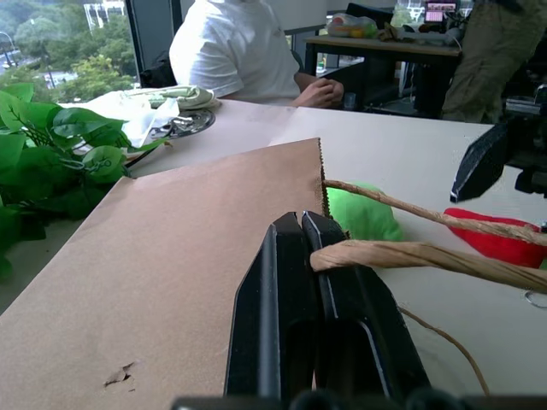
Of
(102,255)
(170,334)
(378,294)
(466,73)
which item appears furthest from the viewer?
(466,73)

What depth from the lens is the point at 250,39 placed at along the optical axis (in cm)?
87.0

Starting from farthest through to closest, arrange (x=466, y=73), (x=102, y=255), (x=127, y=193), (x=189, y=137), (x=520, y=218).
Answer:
(x=466, y=73), (x=189, y=137), (x=520, y=218), (x=127, y=193), (x=102, y=255)

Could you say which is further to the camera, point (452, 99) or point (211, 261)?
point (452, 99)

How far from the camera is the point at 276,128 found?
60.9 centimetres

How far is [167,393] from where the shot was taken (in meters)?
0.100

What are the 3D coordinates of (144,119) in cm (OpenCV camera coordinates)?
(-22.0, -14.7, 55.1)

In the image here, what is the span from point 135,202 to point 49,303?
0.262 ft

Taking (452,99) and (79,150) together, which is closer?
(79,150)

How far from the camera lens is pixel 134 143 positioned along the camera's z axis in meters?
0.494

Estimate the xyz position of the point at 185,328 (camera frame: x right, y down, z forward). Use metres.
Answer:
(-0.032, 0.042, 0.116)

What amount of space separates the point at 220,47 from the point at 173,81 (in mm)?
146

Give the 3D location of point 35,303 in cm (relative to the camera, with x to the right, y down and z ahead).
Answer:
(-10.8, 4.3, 14.8)

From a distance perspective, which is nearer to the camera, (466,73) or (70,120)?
(70,120)

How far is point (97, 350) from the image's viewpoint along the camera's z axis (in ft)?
0.399

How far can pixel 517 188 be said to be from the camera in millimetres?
220

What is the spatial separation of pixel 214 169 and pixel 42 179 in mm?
248

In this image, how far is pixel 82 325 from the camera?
0.435ft

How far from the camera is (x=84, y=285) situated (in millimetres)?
151

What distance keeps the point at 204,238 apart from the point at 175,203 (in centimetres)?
4.6

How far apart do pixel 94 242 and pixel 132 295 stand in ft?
0.205

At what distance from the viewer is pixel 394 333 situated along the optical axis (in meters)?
0.059

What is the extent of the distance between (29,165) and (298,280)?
36.8cm
